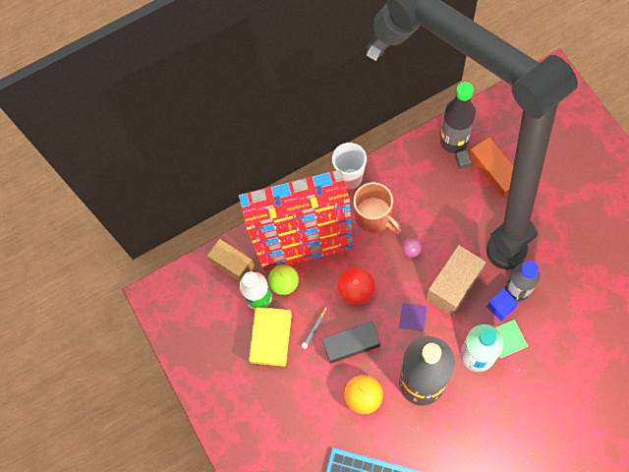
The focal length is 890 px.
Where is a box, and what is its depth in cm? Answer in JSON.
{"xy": [299, 219], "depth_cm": 159.4}
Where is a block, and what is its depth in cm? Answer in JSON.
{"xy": [463, 159], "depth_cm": 185.2}
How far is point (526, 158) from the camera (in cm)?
138.1
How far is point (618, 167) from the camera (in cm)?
185.2
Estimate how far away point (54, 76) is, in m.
1.63
